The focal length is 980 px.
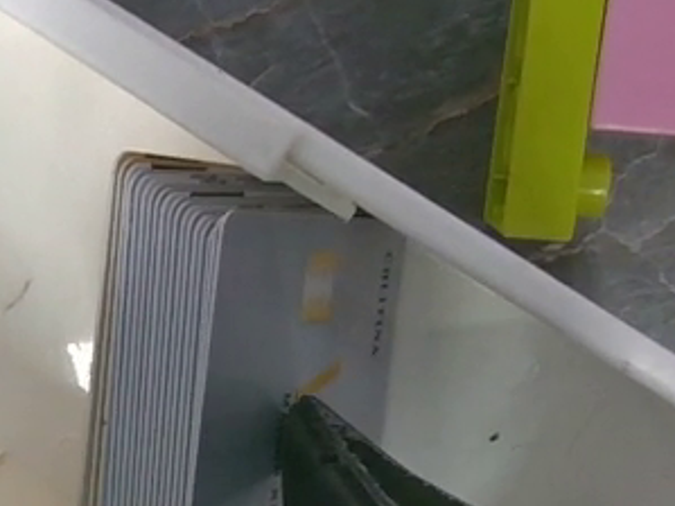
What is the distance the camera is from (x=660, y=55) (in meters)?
0.145

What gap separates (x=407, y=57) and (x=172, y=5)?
4.4cm

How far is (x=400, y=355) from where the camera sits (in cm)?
18.1

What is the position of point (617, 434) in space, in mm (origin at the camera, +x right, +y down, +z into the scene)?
(45, 30, 173)

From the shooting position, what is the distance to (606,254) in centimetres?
18.0

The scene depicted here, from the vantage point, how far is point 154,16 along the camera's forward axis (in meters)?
0.182

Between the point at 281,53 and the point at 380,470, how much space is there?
0.092 m

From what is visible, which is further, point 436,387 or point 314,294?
point 436,387

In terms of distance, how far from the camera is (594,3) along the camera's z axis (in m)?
0.146

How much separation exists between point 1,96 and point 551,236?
0.104 meters

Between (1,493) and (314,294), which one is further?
(1,493)

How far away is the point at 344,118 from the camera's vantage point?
18.1 cm

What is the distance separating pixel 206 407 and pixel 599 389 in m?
0.080

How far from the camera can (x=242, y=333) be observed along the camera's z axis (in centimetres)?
12.8

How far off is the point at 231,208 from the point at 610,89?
0.188ft

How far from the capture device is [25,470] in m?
0.186

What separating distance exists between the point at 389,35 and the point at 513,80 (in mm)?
31

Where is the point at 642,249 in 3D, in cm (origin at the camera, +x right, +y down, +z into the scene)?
(5.0, 0.0, 17.9)

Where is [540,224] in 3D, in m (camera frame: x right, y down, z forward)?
(0.028, -0.004, 0.149)

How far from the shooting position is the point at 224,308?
4.86 inches

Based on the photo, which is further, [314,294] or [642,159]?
[642,159]
